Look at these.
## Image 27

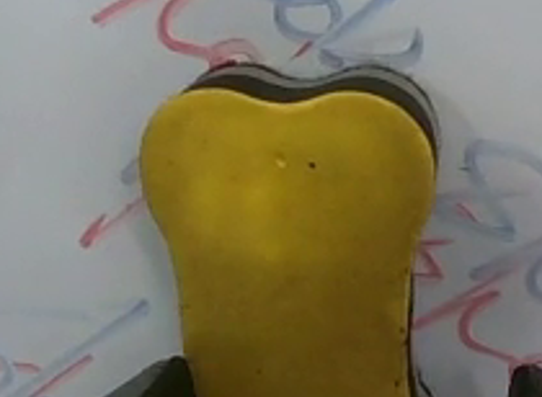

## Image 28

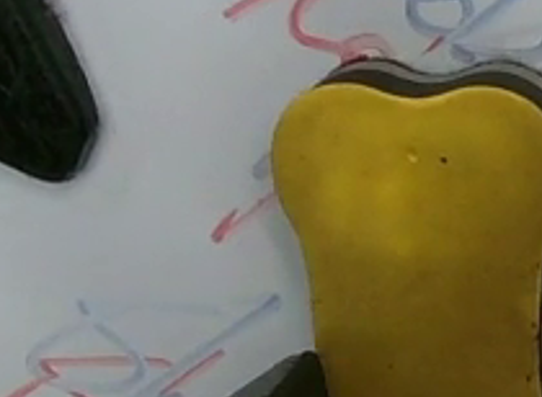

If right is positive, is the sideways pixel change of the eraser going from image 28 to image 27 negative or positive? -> negative
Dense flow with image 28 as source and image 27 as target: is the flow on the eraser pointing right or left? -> left
